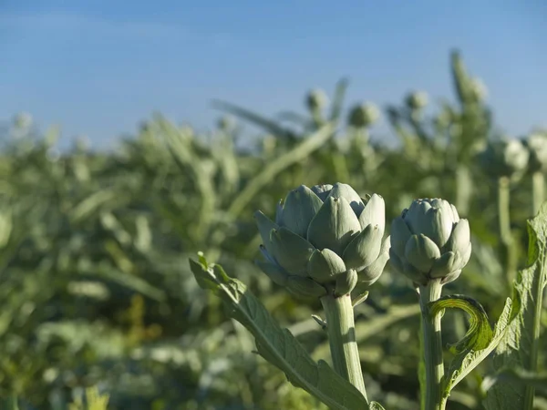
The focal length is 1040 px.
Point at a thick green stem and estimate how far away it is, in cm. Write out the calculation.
Pixel: (343, 339)
Endpoints: (332, 295), (366, 398)
Span in the image = √((366 - 332)² + (398 - 295)²) = 108 px
True span ≈ 8.6 cm
Depth = focal length × true span / span in the image = 1040 × 8.6 / 108 = 82.8 cm
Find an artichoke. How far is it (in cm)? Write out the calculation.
Pixel: (325, 240)
Endpoints: (261, 250), (383, 232)
Span in the image = √((383 - 261)² + (250 - 232)²) = 123 px
True span ≈ 9.6 cm
Depth = focal length × true span / span in the image = 1040 × 9.6 / 123 = 81.2 cm
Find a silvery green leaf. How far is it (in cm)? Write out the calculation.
Pixel: (334, 225)
Endpoints: (321, 248), (346, 200)
Span in the image = √((346 - 321)² + (248 - 200)²) = 54 px
True span ≈ 4.1 cm
Depth = focal length × true span / span in the image = 1040 × 4.1 / 54 = 79.0 cm
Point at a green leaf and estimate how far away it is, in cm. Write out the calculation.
Pixel: (479, 354)
Endpoints: (444, 396), (517, 303)
Span in the image = √((517 - 444)² + (396 - 303)²) = 118 px
True span ≈ 9.3 cm
Depth = focal length × true span / span in the image = 1040 × 9.3 / 118 = 82.0 cm
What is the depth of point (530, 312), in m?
0.821
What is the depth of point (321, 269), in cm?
79.9
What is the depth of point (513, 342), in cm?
81.3
